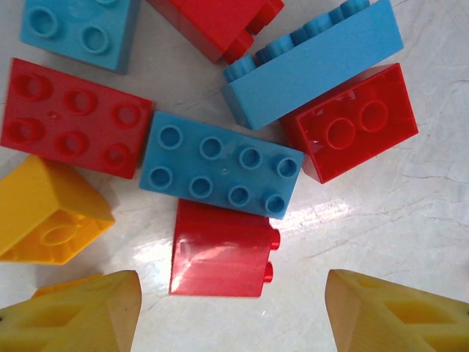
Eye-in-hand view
Would nudging the yellow brick at (51, 213) a little to the left in the camera's view make the gap between the yellow brick at (51, 213) and the gripper smaller or larger?
(A) larger
(B) smaller
A
For a grab at the centre of this view, which way would the grab be too far relative to the red six-stud brick at (74, 128), left or right?
(A) left
(B) right
B
Which side of the red six-stud brick at (74, 128) needs a block so the blue eight-stud brick at (220, 175) can't slide sideways into it, right or left, from the camera's view?
(A) left
(B) right
B
If this photo were flipped left-to-right, would the blue eight-stud brick at (220, 175) appear to the right or left of the yellow brick at (51, 213)?
(A) right
(B) left
B
